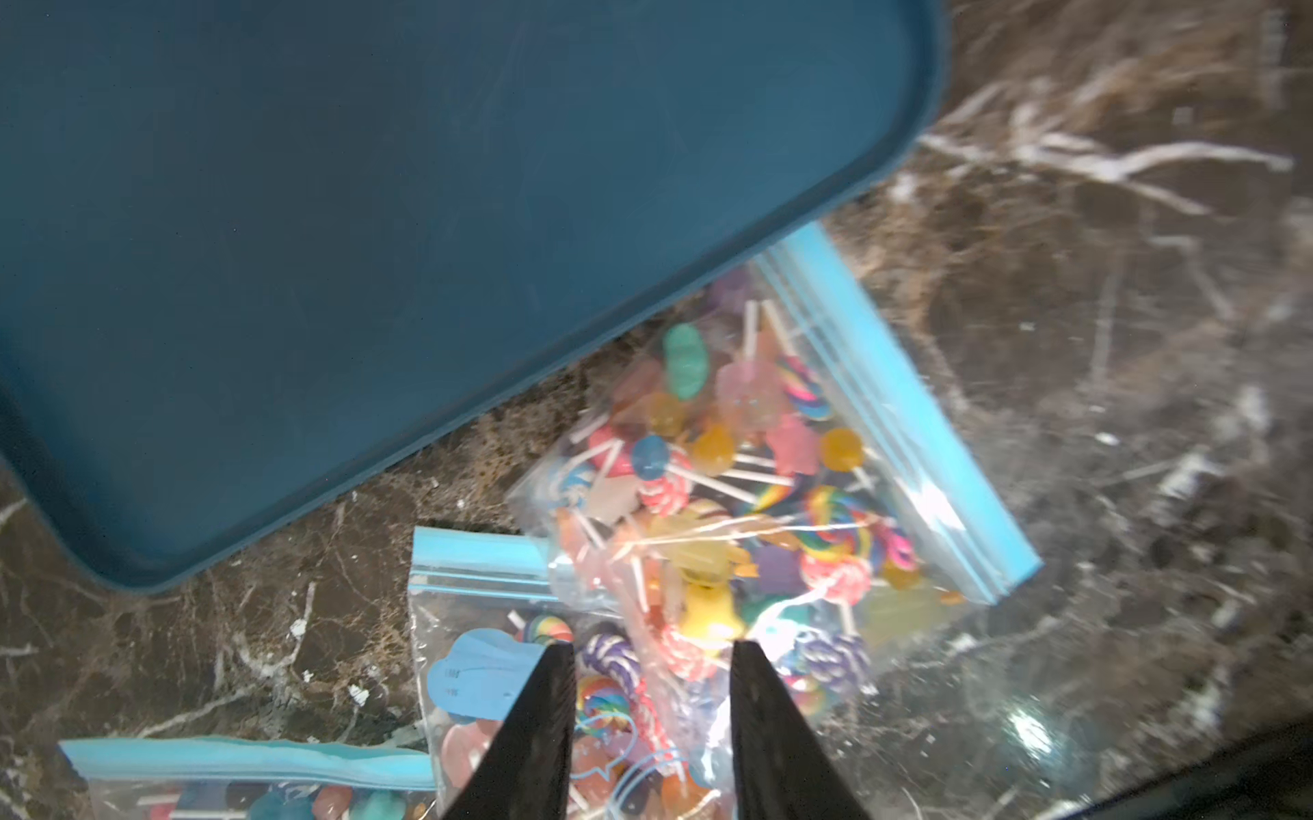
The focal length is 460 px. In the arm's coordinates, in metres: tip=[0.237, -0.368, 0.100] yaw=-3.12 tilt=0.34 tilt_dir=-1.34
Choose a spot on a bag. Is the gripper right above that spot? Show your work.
Bag: at (768, 499)
Spot straight below the gripper: (664, 532)
Error right in the picture ≈ 0.036 m
Error up in the picture ≈ 0.012 m
Picture right, in the arm's axes = (cos(yaw), sin(yaw)) = (cos(-3.12), sin(-3.12)) = (-1.000, -0.022)
Picture up, in the arm's axes = (-sin(yaw), cos(yaw)) = (0.022, -1.000)
Move = error right · picture right + error up · picture up = 0.036 · (-1.000, -0.022) + 0.012 · (0.022, -1.000) = (-0.036, -0.013) m
Target = tip + move = (0.237, -0.368) + (-0.036, -0.013) = (0.201, -0.381) m
Length of the move = √((-0.036)² + (-0.013)²) = 0.038 m
Lined up (within 0.02 m)? 0.038 ≥ 0.02, so no
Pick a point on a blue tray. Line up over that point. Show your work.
Blue tray: at (339, 212)
Spot straight below the gripper: (664, 532)
Error right in the picture ≈ -0.118 m
Error up in the picture ≈ 0.108 m
Picture right, in the arm's axes = (cos(yaw), sin(yaw)) = (cos(-3.12), sin(-3.12)) = (-1.000, -0.022)
Picture up, in the arm's axes = (-sin(yaw), cos(yaw)) = (0.022, -1.000)
Move = error right · picture right + error up · picture up = -0.118 · (-1.000, -0.022) + 0.108 · (0.022, -1.000) = (0.120, -0.105) m
Target = tip + move = (0.237, -0.368) + (0.120, -0.105) = (0.357, -0.473) m
Length of the move = √(0.120² + (-0.105)²) = 0.159 m
Already lined up (within 0.02 m)? 0.159 ≥ 0.02, so no
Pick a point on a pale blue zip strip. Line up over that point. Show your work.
Pale blue zip strip: at (896, 394)
Spot straight below the gripper: (664, 532)
Error right in the picture ≈ 0.084 m
Error up in the picture ≈ 0.045 m
Picture right, in the arm's axes = (cos(yaw), sin(yaw)) = (cos(-3.12), sin(-3.12)) = (-1.000, -0.022)
Picture up, in the arm's axes = (-sin(yaw), cos(yaw)) = (0.022, -1.000)
Move = error right · picture right + error up · picture up = 0.084 · (-1.000, -0.022) + 0.045 · (0.022, -1.000) = (-0.083, -0.047) m
Target = tip + move = (0.237, -0.368) + (-0.083, -0.047) = (0.154, -0.415) m
Length of the move = √((-0.083)² + (-0.047)²) = 0.095 m
Already lined up (within 0.02 m)? 0.095 ≥ 0.02, so no
